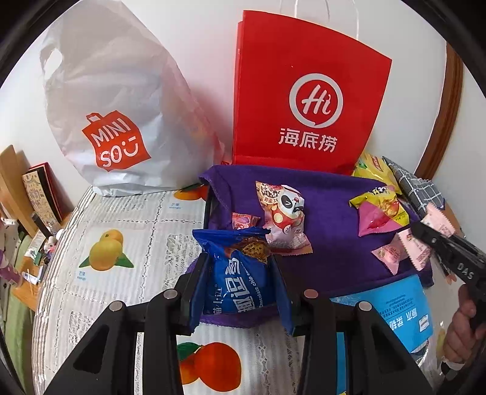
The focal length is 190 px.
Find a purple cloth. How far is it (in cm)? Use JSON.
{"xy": [341, 266], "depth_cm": 20.5}
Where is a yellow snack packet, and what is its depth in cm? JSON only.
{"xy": [382, 214], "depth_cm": 22.4}
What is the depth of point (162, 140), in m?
0.205
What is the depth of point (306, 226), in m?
0.247
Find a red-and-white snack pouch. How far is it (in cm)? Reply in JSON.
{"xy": [282, 203], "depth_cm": 19.5}
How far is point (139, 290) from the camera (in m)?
0.170
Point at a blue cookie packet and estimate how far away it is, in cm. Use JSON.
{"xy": [240, 284], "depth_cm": 9.5}
